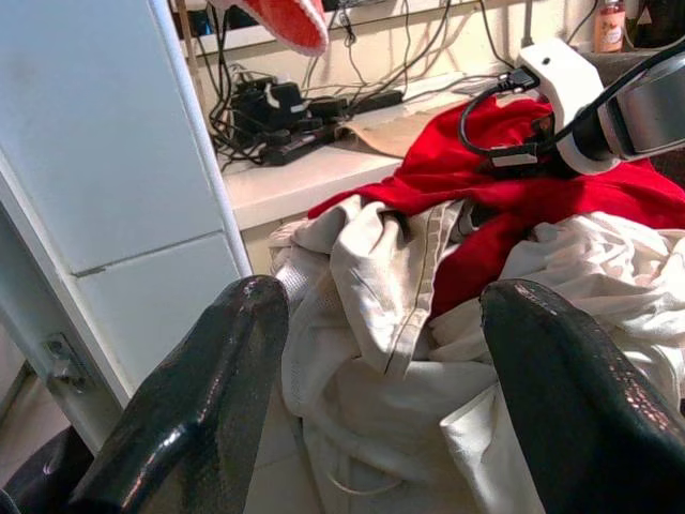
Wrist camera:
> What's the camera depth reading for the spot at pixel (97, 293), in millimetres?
Roughly 304 millimetres.
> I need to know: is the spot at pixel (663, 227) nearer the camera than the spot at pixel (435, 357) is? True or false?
false
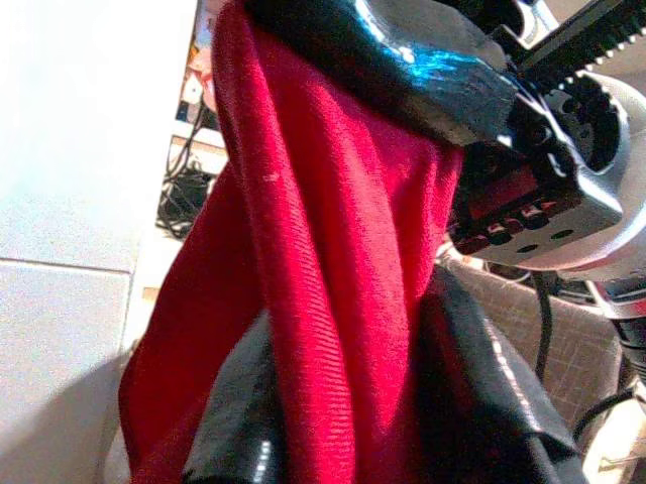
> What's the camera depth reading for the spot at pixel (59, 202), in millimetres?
Roughly 287 millimetres.
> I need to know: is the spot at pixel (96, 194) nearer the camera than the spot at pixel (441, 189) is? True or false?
false
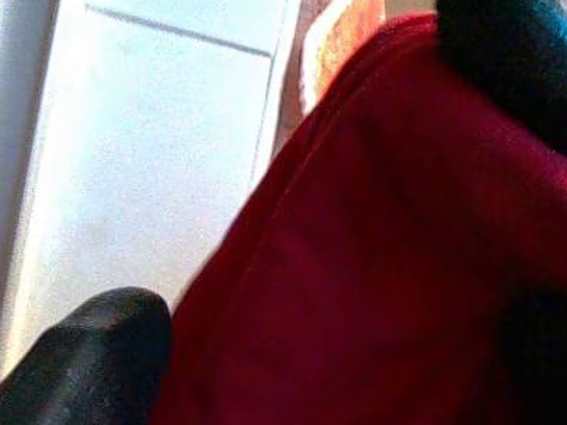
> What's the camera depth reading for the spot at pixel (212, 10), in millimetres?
Roughly 373 millimetres.
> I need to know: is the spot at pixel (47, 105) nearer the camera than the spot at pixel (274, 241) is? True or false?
false
